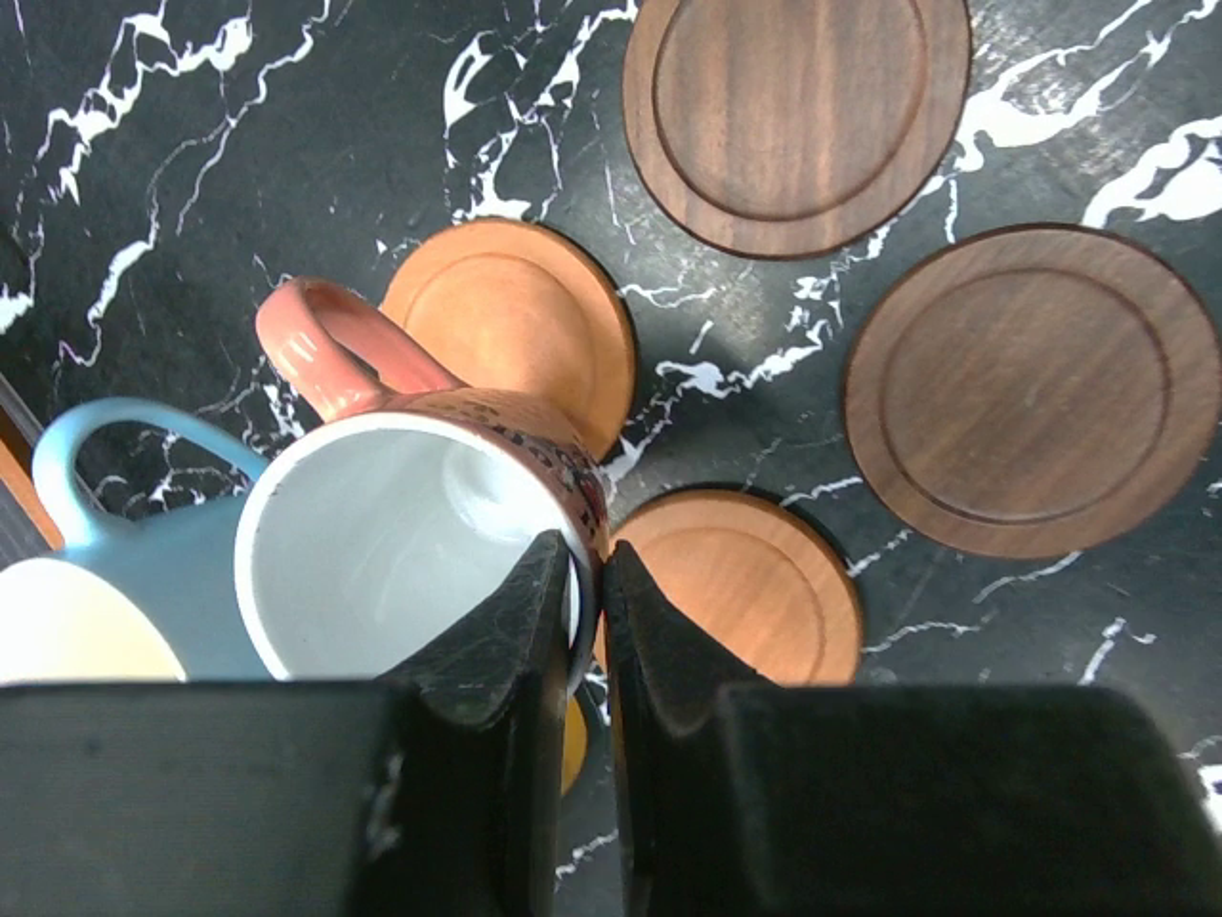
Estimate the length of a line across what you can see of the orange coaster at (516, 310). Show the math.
Actual span ~ 8.2 cm
Edges: (415, 252), (633, 378)
Apparent span = sqrt((633 - 415)**2 + (378 - 252)**2) = 252 px
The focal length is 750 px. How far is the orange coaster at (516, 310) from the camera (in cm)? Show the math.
Distance from the camera = focal length * actual span / apparent span = 750 * 8.2 / 252 = 24.4 cm
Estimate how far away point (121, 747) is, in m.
0.032
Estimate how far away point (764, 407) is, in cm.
22.5
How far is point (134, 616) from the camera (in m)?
0.181
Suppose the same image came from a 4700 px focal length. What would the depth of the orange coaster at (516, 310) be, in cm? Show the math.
Distance from the camera = focal length * actual span / apparent span = 4700 * 8.2 / 252 = 152.9 cm
